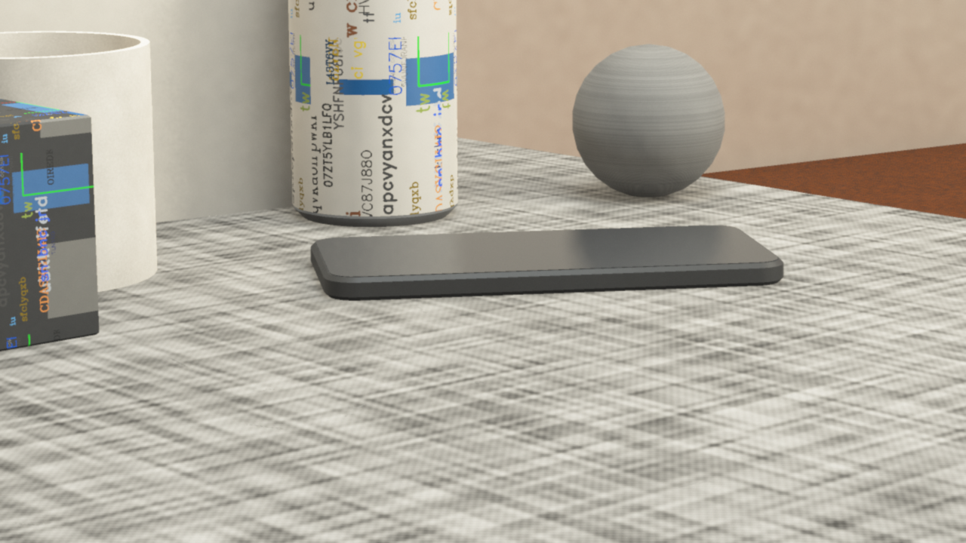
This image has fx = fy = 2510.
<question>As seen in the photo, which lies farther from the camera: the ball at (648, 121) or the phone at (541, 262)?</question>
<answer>ball</answer>
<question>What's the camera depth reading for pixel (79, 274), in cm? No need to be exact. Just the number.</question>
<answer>79</answer>
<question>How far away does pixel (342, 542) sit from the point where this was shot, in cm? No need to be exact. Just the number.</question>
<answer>58</answer>
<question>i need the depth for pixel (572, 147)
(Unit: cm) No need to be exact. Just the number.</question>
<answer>496</answer>
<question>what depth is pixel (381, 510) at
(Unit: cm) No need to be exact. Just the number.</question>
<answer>60</answer>
